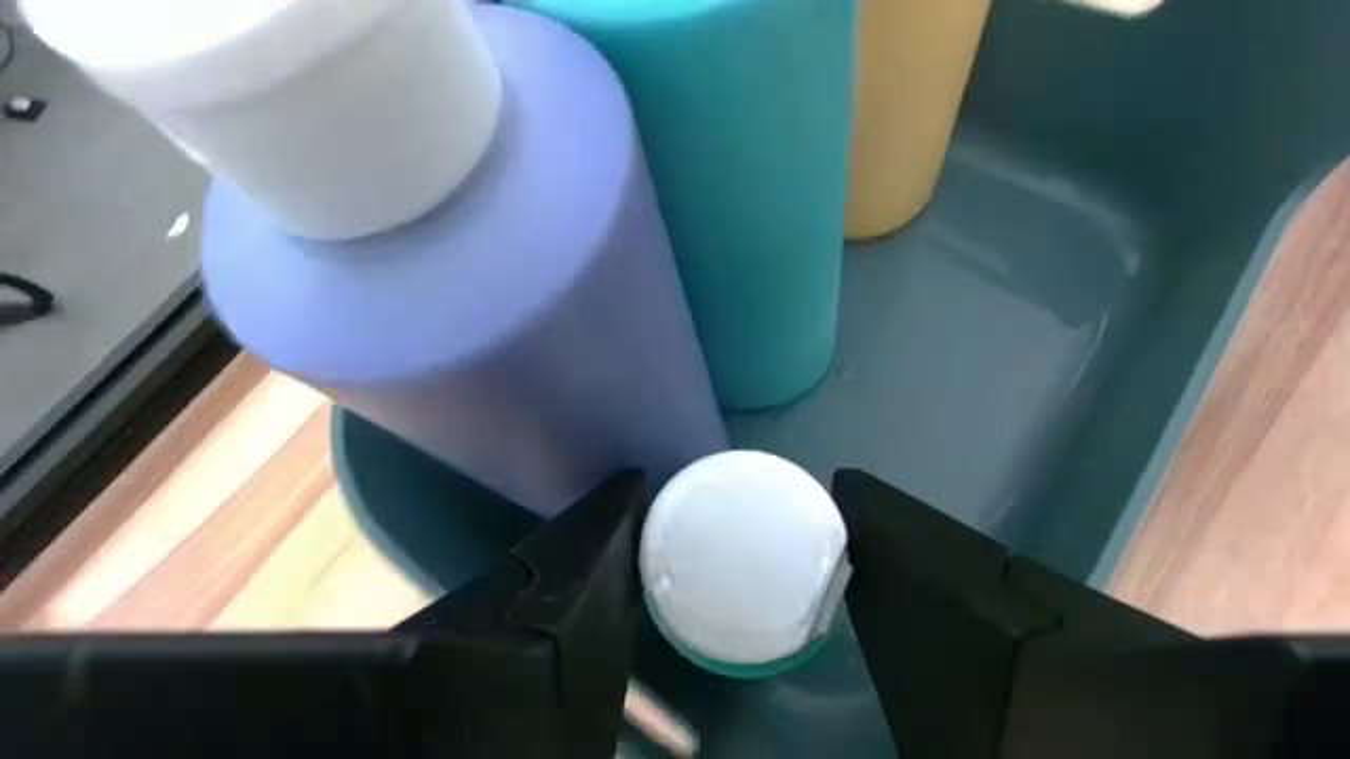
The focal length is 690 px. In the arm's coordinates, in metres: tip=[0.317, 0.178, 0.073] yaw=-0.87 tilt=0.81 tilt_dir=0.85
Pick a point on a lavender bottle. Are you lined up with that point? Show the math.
Lavender bottle: pixel (454, 296)
Spot straight below the gripper: (743, 504)
Offset right in the picture ≈ -0.021 m
Offset up in the picture ≈ 0.005 m
Picture right, in the arm's axes = (cos(yaw), sin(yaw)) = (cos(-0.87), sin(-0.87)) = (0.645, -0.764)
Picture up, in the arm's axes = (-sin(yaw), cos(yaw)) = (0.764, 0.645)
Move = offset right × picture right + offset up × picture up = -0.021 × (0.645, -0.764) + 0.005 × (0.764, 0.645) = (-0.010, 0.019) m
Target = tip + move = (0.317, 0.178) + (-0.010, 0.019) = (0.307, 0.197) m
Length of the move = √((-0.010)² + 0.019²) = 0.021 m
Lined up (within 0.02 m)? 0.021 ≥ 0.02, so no
